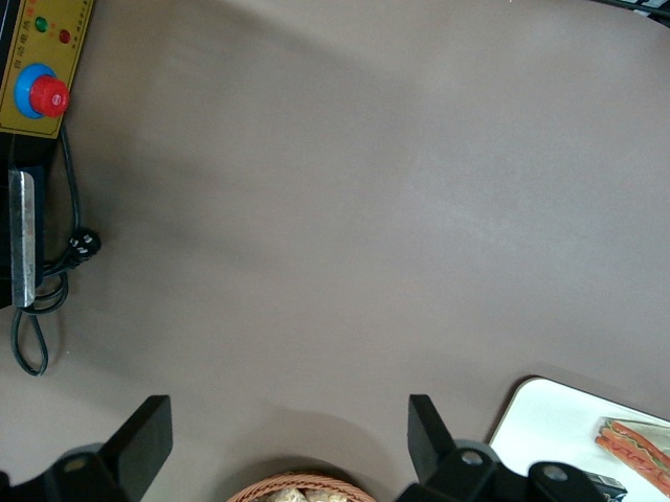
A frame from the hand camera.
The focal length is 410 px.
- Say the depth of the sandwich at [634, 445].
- Roughly 50.0 centimeters from the viewpoint.
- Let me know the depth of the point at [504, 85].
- Looks like 47.0 centimeters.
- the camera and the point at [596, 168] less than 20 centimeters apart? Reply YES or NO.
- NO.
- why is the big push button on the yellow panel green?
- It isn't green, the big push button is red with a blue base.
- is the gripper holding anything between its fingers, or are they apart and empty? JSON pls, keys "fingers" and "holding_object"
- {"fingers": "apart", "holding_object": false}
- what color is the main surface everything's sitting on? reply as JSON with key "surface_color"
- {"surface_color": "grey"}
